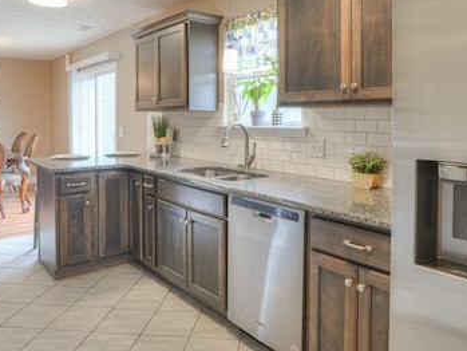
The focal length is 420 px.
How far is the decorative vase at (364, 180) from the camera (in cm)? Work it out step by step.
Opposite edges: (351, 180), (381, 182)
Real span ≈ 17.0 cm
Span in the image = sqrt((381 - 351)^2 + (182 - 180)^2) = 30 px
Depth = focal length * real span / span in the image = 420 * 17.0 / 30 = 238.0 cm
